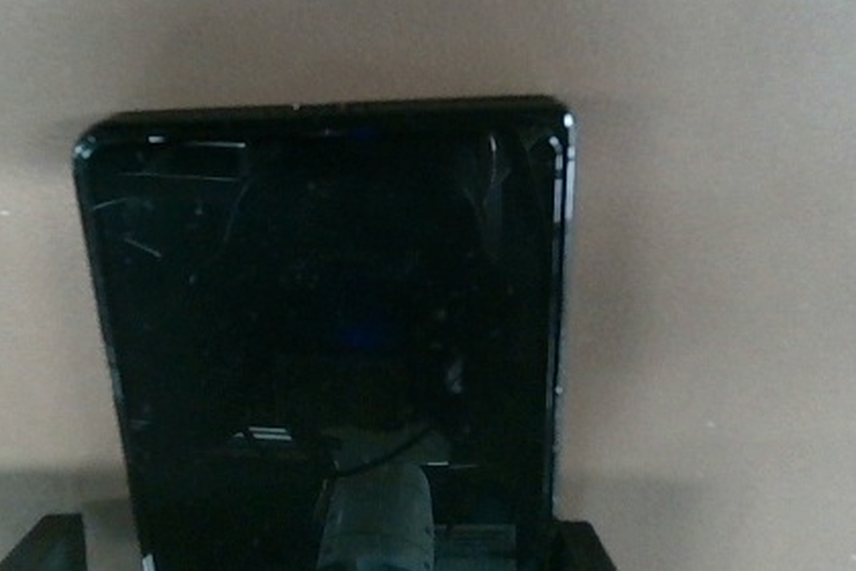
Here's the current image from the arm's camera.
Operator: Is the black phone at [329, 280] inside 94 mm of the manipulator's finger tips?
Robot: yes
